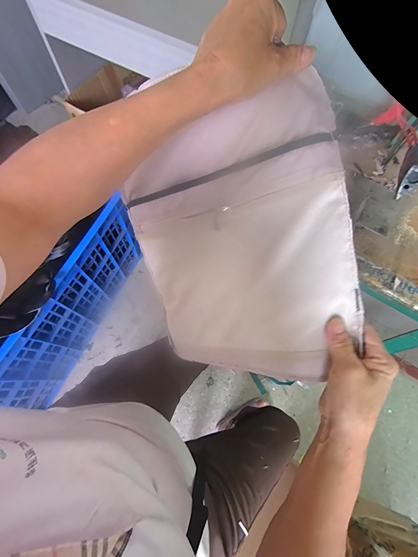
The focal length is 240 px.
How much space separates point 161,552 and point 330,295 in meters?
0.28

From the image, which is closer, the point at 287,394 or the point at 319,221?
the point at 319,221

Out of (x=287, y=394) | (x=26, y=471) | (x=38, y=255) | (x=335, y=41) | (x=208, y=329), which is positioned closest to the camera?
(x=26, y=471)

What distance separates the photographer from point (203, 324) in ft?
1.15

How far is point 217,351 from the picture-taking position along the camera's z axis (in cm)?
34.6

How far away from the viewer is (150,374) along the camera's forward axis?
565 millimetres

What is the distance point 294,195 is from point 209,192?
97 millimetres

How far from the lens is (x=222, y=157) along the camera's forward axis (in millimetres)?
271

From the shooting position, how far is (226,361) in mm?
343

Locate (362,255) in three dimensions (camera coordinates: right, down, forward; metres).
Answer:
(0.236, -0.036, 0.369)

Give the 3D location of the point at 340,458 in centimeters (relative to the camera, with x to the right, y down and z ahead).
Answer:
(12.2, 16.7, 22.3)

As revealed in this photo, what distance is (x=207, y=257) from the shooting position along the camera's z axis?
328 millimetres

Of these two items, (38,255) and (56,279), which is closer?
(38,255)

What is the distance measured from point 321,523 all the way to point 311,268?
238 mm

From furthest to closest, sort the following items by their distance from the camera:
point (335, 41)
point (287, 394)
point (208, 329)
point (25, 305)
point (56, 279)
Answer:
point (287, 394) → point (56, 279) → point (25, 305) → point (335, 41) → point (208, 329)

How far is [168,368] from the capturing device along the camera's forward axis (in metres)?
0.58

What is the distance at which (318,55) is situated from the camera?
1.502ft

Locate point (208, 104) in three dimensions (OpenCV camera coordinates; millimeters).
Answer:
(-1, -149, 206)

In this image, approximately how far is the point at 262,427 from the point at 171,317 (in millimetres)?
345

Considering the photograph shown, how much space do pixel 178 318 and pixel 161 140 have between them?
0.25 m

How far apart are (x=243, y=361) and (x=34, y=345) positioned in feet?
2.40

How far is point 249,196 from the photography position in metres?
0.28

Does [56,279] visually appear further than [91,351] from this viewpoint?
No
